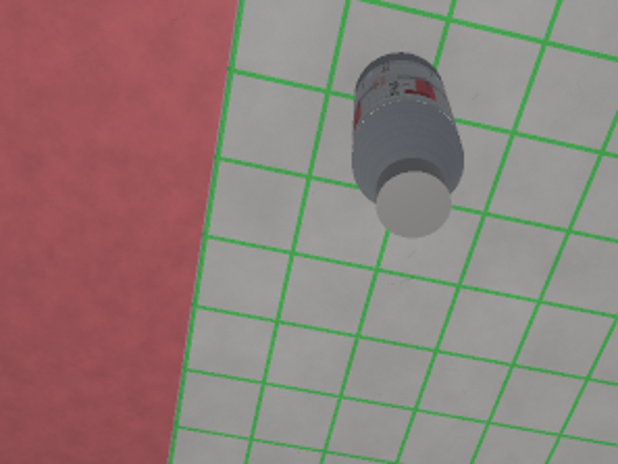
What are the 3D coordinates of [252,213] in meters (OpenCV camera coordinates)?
(-0.033, -0.012, 0.434)

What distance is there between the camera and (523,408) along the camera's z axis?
49.9 centimetres

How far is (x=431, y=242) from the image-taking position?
0.436 metres

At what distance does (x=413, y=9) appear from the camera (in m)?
0.364

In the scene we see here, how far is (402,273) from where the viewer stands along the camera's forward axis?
449mm

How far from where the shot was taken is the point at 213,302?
470 mm

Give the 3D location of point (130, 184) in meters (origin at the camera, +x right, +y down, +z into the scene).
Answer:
(-0.353, -0.097, 1.440)

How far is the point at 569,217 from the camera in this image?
0.420 m

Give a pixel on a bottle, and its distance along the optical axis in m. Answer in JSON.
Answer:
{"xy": [406, 144], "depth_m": 0.289}

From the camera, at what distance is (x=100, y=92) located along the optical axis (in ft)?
4.413

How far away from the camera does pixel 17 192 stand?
1.467 meters
